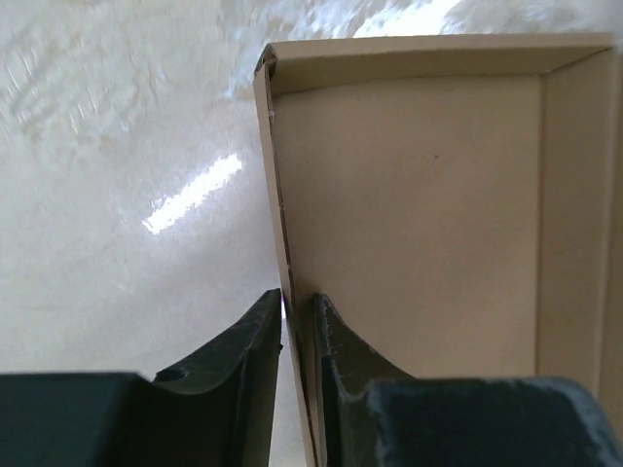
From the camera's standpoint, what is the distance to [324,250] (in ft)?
0.564

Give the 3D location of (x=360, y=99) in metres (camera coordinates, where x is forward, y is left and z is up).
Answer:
(0.156, -0.018, 0.056)

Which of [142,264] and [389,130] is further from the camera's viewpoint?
[142,264]

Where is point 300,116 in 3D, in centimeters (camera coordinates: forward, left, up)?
(15.6, 0.7, 4.9)

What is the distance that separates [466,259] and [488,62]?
0.281 feet

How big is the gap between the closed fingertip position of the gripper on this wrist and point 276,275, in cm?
4.7

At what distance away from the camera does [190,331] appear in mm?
201

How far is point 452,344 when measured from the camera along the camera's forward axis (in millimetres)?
191

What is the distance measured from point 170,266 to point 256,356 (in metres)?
0.123

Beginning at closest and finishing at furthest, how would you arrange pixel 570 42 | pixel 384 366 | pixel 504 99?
pixel 384 366 < pixel 570 42 < pixel 504 99

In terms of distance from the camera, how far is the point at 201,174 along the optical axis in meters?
0.182

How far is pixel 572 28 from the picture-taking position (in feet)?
0.539

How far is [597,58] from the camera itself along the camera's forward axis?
147mm

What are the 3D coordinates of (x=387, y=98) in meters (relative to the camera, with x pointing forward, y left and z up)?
(0.157, -0.029, 0.057)

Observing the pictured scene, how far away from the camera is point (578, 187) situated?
160 millimetres

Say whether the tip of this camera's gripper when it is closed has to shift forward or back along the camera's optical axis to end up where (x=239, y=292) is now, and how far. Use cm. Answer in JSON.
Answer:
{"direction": "forward", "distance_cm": 4.7}

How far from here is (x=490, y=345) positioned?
19.4cm

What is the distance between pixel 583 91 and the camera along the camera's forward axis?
153 mm

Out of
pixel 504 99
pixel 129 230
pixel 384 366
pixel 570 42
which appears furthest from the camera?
pixel 129 230

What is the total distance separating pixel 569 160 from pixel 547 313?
76 millimetres

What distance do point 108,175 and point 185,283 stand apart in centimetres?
6.5

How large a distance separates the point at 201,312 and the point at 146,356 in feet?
0.137

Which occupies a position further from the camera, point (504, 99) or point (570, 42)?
point (504, 99)

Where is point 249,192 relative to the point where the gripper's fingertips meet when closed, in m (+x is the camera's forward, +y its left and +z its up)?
(0.036, 0.025, 0.046)

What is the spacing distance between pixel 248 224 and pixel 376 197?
0.210ft

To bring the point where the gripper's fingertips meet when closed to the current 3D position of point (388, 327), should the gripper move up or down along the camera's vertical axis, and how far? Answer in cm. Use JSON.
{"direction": "down", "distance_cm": 2.0}

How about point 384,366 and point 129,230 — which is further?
point 129,230
